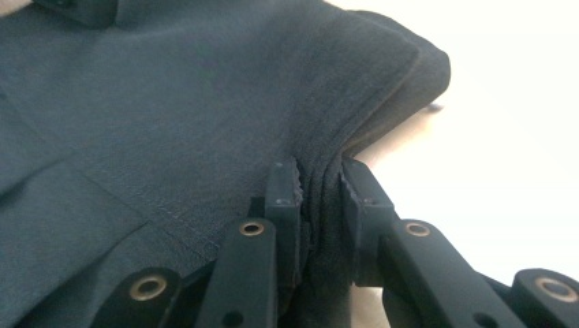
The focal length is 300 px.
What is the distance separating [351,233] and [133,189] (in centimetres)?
10.0

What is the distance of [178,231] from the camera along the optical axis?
0.373 ft

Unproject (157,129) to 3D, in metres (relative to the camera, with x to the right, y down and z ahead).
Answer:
(-0.066, -0.017, 0.148)

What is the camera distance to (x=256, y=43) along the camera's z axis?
0.474 feet

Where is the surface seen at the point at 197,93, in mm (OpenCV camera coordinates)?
(-47, -36, 154)

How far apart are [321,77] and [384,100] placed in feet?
0.090

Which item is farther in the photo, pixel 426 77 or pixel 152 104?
pixel 152 104

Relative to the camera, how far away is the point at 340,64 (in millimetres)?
105

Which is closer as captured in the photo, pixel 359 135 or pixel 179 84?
pixel 359 135

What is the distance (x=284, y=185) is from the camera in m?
0.084

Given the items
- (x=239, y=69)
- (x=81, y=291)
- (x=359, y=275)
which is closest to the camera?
(x=359, y=275)

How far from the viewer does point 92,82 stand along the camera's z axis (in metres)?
0.176

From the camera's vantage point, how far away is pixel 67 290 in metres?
0.108

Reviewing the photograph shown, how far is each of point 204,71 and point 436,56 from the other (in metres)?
0.112

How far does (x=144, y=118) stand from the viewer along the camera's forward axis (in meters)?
0.156

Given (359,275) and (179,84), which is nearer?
(359,275)

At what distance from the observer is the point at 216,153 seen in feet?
0.424

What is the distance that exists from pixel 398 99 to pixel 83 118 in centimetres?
16.6

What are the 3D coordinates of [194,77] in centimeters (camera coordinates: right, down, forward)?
(-5.1, -4.7, 16.0)

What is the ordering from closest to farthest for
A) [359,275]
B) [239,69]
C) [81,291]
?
1. [359,275]
2. [81,291]
3. [239,69]

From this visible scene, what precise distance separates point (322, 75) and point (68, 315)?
12.5 centimetres

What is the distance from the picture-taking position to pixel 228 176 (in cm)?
12.1

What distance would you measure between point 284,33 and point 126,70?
0.102m
